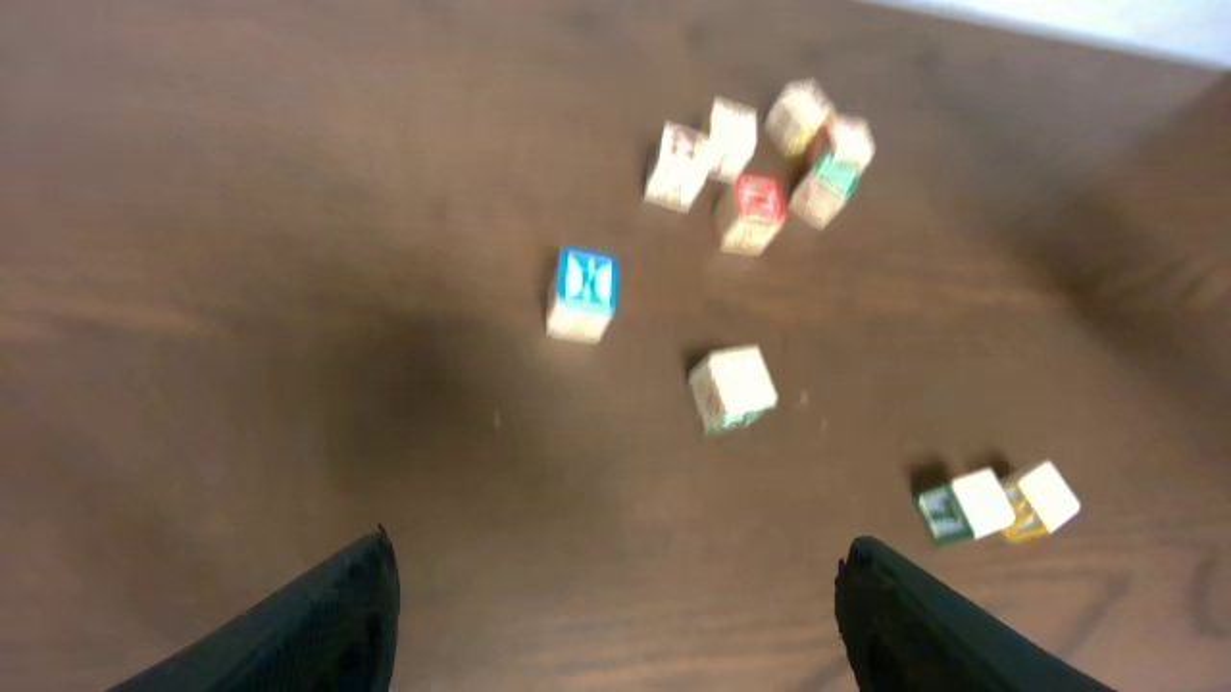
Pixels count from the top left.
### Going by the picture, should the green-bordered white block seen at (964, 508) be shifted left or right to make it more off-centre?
right

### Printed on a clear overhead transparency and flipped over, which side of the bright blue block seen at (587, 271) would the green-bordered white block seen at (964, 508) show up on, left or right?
left

